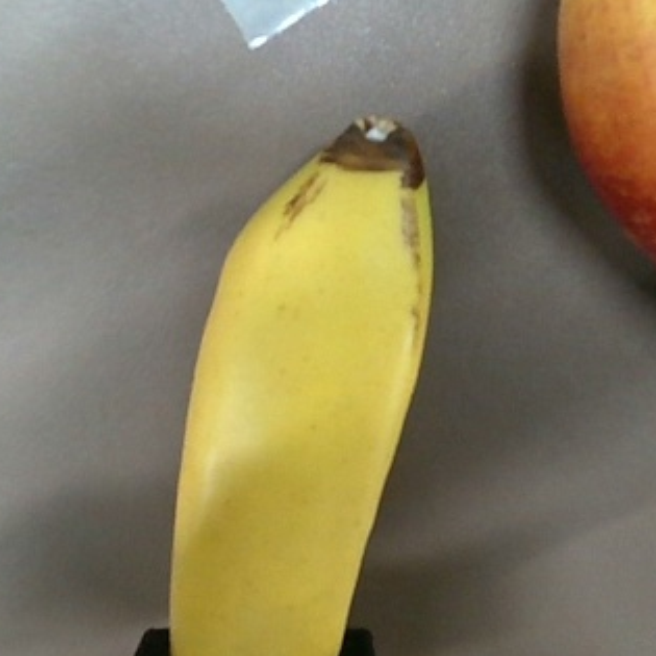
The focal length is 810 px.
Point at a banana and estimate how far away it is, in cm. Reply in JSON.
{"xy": [309, 361], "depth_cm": 11.9}
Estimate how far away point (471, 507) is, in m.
0.179
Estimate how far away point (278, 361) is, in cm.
11.9
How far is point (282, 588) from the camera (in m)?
0.131
